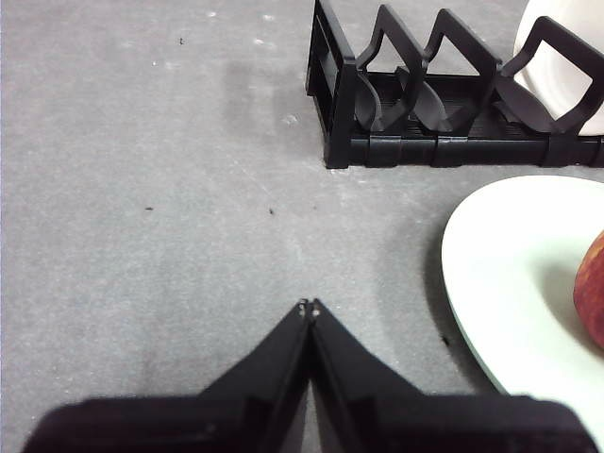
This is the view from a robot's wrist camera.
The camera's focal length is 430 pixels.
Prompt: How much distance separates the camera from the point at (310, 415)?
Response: About 18.4cm

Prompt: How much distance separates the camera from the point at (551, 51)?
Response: About 38.9cm

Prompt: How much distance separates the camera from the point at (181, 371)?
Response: About 19.2cm

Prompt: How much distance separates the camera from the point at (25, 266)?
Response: About 22.3cm

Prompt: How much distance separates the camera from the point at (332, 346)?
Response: About 9.8cm

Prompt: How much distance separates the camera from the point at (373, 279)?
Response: About 23.9cm

